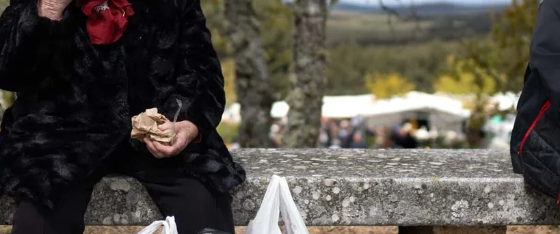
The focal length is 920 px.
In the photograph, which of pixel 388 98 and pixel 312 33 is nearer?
pixel 312 33

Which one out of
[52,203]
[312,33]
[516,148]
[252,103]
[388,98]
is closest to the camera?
[52,203]

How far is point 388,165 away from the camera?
12.8 ft

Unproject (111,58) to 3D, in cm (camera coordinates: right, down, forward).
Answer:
(-59, -20, 318)

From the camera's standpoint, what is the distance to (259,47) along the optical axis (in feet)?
38.5

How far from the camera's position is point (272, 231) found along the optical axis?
293 cm

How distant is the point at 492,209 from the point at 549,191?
216mm

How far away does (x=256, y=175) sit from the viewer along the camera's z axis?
343 centimetres

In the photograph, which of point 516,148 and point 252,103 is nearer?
point 516,148

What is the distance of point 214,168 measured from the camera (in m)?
3.21

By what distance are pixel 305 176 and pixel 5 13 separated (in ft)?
4.02

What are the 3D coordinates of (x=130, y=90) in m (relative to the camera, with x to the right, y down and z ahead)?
(-0.53, -0.09, 3.24)

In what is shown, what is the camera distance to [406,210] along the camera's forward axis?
135 inches

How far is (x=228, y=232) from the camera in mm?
3235

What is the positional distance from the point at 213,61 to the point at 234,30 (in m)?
8.31

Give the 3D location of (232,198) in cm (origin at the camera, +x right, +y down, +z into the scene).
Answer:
(-17, 30, 335)

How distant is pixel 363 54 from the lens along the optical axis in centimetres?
7937

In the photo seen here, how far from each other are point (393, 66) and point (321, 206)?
74716mm

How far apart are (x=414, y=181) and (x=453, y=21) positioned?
17437 mm

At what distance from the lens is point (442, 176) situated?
138 inches

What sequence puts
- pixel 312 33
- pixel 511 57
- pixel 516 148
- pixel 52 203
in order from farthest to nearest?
pixel 511 57 > pixel 312 33 > pixel 516 148 > pixel 52 203

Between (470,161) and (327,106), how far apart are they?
3620 centimetres
